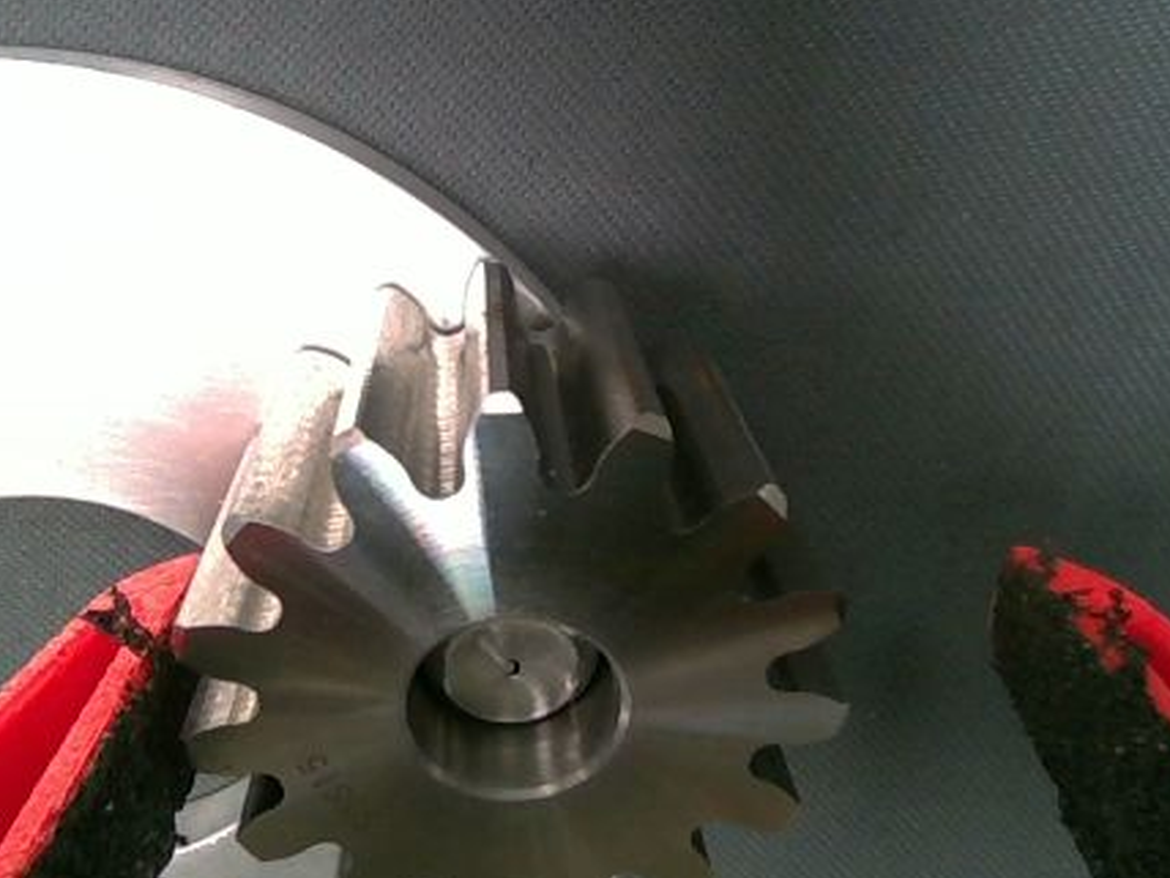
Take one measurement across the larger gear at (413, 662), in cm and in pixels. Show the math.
Real size ~ 4.7 cm
Edge pixels: (211, 771), (767, 472)
Size in pixels = sqrt((767 - 211)**2 + (771 - 472)**2) = 631 px
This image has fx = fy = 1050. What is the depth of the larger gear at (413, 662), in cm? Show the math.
Distance = focal length * real size / size in pixels = 1050 * 4.7 / 631 = 7.8 cm
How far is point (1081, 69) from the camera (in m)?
0.102
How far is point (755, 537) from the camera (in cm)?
7.2
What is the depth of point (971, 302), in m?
0.111
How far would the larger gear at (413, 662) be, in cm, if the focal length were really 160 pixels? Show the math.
Distance = focal length * real size / size in pixels = 160 * 4.7 / 631 = 1.2 cm
